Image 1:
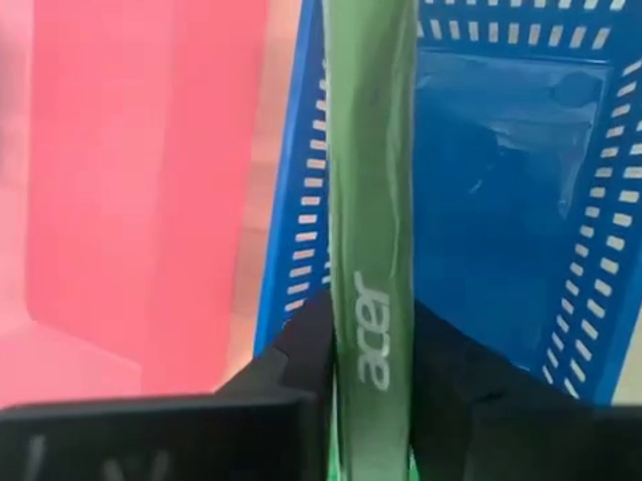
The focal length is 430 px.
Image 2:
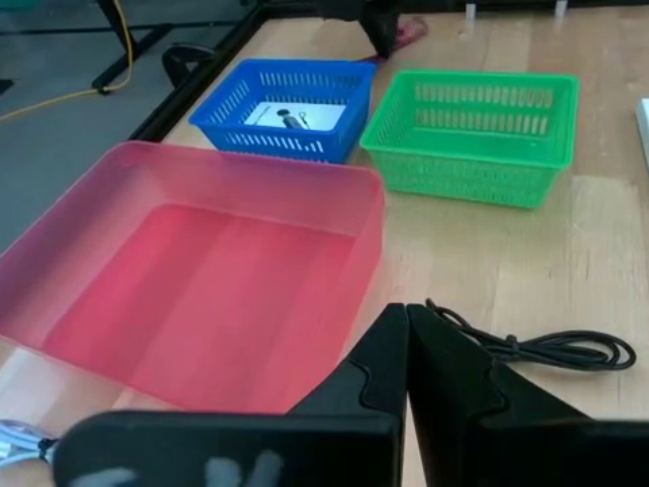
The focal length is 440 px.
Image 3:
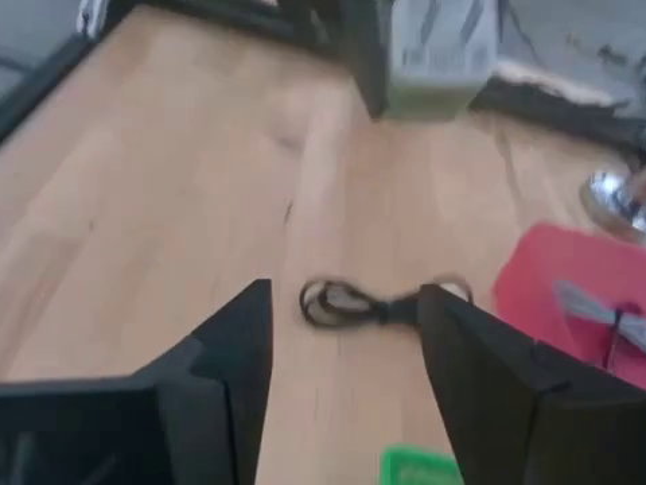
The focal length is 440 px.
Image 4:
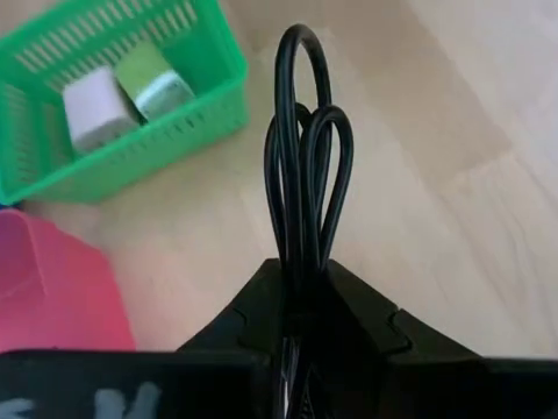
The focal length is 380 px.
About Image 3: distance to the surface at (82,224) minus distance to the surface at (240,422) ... 0.24 metres.
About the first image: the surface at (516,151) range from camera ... 0.17 metres.
